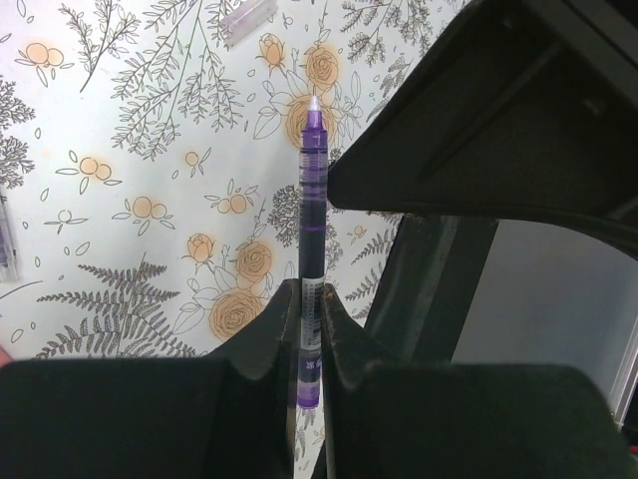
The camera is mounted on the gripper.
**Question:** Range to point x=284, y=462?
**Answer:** 9.7cm

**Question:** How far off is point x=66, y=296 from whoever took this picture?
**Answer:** 22.8cm

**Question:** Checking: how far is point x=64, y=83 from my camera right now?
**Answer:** 21.1cm

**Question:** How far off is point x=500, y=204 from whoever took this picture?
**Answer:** 11.0cm

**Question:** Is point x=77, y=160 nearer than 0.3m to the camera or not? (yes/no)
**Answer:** Yes

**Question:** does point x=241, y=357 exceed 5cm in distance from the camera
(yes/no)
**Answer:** Yes

